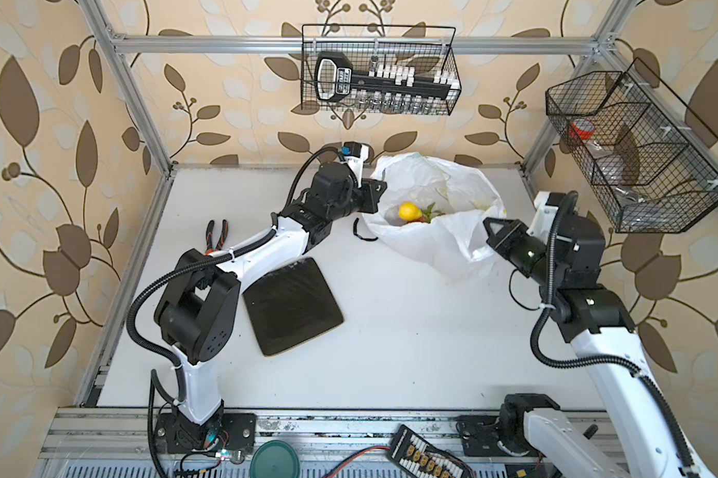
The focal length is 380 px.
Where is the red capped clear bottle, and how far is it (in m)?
(582, 128), 0.894 m
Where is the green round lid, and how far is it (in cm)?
(275, 465), 63.1 cm
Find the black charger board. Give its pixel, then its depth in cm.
(442, 476), 69.6 cm
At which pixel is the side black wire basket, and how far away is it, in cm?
(652, 169), 74.8 cm
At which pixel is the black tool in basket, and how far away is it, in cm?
(336, 81), 86.7 cm
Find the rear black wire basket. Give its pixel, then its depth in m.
(420, 78), 0.837 m
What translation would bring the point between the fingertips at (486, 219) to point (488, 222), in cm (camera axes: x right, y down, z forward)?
-0.3, 0.6, -1.6
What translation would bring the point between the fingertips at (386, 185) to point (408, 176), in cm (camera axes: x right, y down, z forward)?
6.4, -2.5, 5.7
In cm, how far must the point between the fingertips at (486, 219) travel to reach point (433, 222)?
12.4
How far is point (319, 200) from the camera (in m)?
0.686
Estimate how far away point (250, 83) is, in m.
1.037
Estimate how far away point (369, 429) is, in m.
0.760
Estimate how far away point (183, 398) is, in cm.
59.5
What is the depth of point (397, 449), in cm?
72.3
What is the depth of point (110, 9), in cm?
89.4
